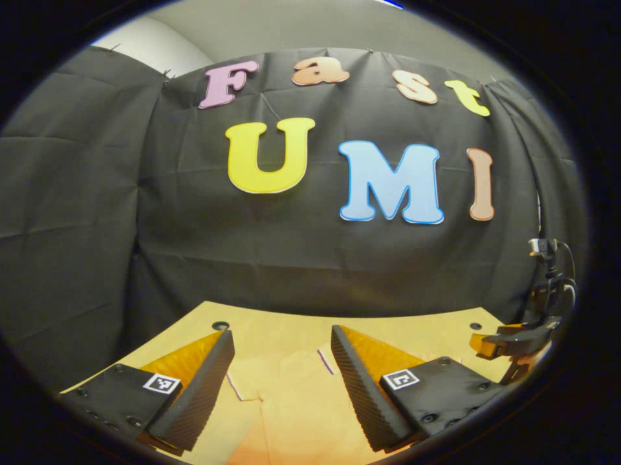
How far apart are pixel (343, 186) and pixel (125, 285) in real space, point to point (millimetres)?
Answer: 1113 millimetres
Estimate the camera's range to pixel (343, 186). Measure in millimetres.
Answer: 737 millimetres
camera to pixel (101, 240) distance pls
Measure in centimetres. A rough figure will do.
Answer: 56 centimetres
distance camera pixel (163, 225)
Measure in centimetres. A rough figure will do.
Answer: 77 centimetres
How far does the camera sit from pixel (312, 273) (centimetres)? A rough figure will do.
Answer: 74 centimetres
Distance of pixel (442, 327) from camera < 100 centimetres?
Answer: yes
